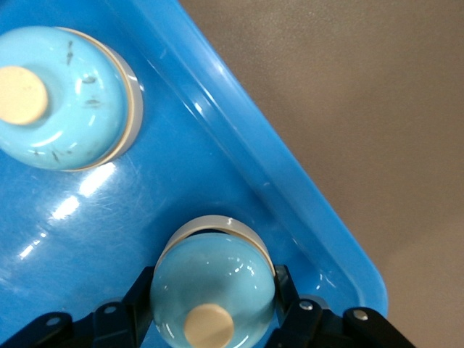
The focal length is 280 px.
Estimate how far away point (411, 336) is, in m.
0.179
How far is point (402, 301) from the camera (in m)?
0.173
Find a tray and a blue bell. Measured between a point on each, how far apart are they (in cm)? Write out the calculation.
Tray: pixel (290, 188), depth ≈ 12.2 cm
Blue bell: pixel (212, 292), depth ≈ 11.3 cm
Difference across the image ≈ 5.3 cm
Depth difference = 12.2 - 11.3 = 0.9 cm
Distance = √(difference across the image² + depth difference²) = √(5.3² + 0.9²) = 5.4 cm
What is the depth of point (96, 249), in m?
0.158
